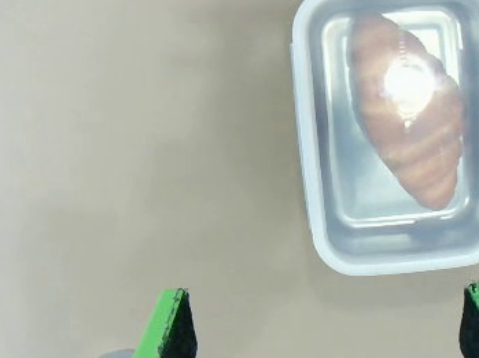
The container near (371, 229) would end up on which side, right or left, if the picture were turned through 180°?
Left
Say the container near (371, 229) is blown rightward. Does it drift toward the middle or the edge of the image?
The edge
